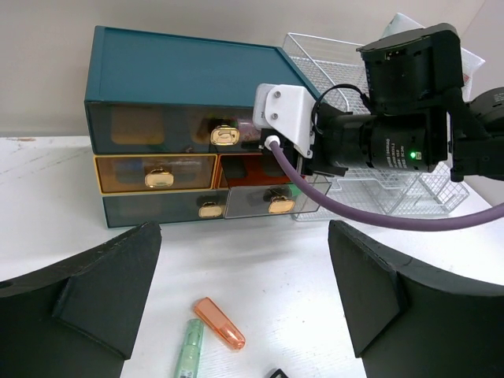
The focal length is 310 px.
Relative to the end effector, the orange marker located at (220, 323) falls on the left.
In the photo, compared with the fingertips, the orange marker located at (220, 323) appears lower.
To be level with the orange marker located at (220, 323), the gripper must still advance 4 cm.
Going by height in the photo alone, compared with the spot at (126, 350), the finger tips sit higher.
